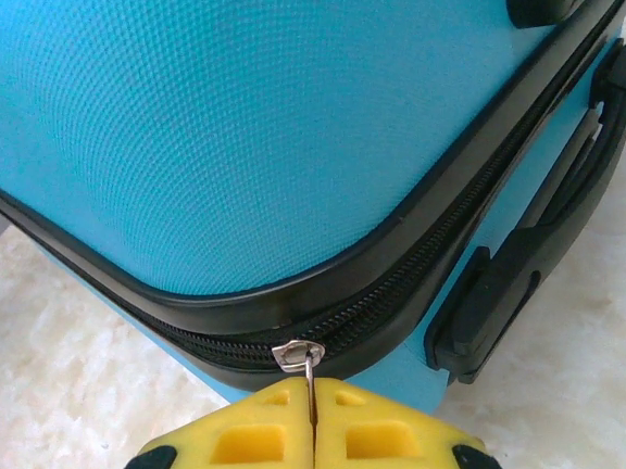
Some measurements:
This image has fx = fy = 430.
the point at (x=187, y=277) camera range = 10 centimetres
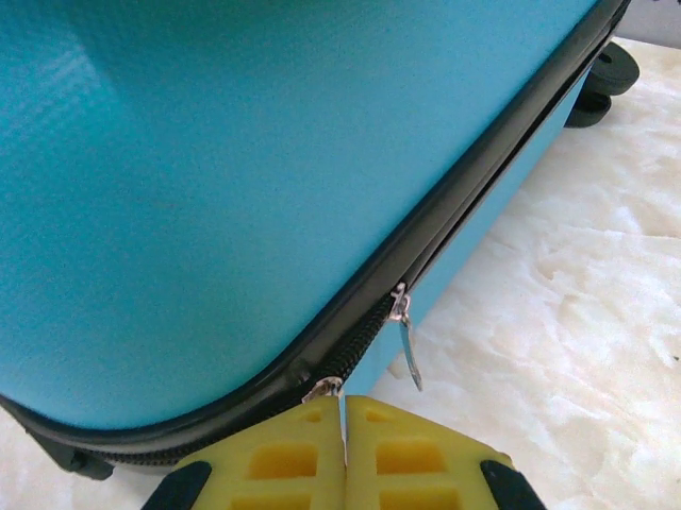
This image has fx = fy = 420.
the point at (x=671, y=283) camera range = 24 centimetres
